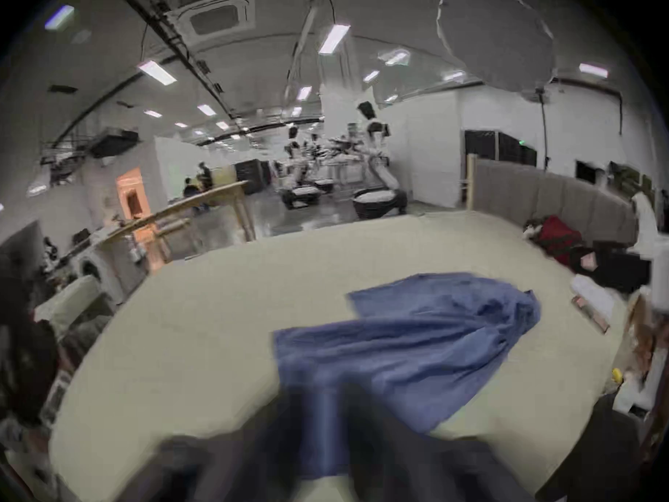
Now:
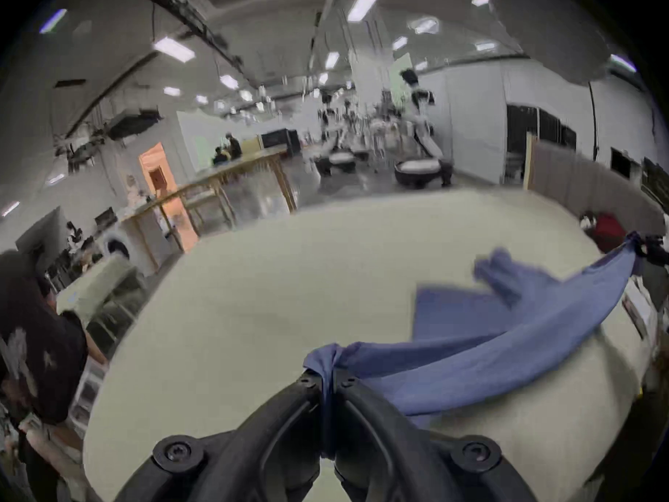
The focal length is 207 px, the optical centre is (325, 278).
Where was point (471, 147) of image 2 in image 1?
[428, 175]
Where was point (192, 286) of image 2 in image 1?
[147, 306]
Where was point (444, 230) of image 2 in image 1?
[366, 253]
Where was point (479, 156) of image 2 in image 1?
[436, 183]
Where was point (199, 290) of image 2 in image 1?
[152, 310]
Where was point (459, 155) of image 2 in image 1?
[417, 184]
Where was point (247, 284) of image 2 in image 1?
[187, 305]
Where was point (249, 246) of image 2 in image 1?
[197, 274]
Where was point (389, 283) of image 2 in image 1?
[297, 302]
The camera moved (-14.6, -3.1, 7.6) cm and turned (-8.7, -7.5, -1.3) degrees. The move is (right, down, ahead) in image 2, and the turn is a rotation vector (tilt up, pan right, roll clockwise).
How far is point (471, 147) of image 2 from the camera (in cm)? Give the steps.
Match in image 1: (428, 175)
Lens distortion: too large to triangulate
Depth by eye ≈ 207.4 cm
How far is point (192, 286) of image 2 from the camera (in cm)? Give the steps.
Match in image 1: (147, 306)
Lens distortion: too large to triangulate
Depth by eye ≈ 61.5 cm
